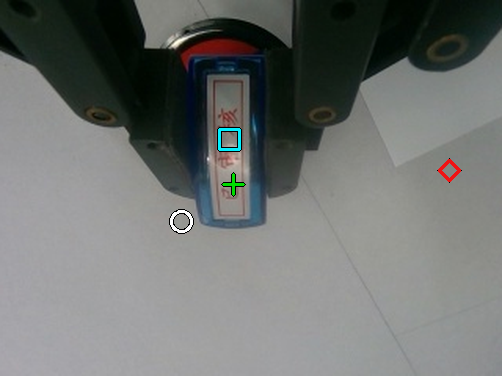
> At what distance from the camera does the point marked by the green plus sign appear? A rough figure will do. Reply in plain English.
The point marked by the green plus sign sits about 9 centimeters away.
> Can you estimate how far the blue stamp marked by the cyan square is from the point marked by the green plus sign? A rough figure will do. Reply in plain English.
They're about 1 centimeter apart.
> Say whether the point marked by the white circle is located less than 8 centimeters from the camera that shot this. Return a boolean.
False
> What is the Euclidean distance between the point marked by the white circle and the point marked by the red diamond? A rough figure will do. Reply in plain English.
approx 13 centimeters
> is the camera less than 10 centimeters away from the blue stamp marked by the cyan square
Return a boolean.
True
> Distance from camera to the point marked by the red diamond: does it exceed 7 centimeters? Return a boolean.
True
